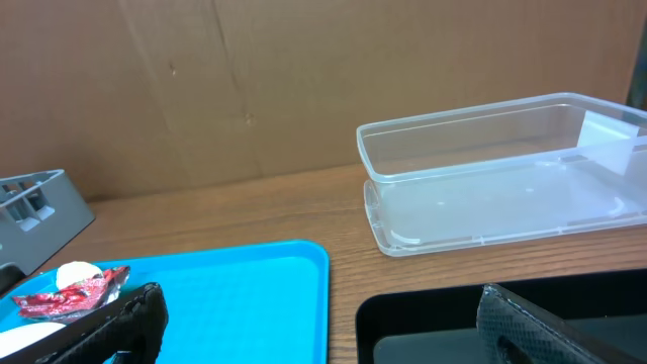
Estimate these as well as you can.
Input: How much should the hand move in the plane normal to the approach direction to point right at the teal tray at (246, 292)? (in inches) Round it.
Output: 3 inches left; 8 inches down
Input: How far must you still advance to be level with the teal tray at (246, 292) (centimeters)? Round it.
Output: 21 centimeters
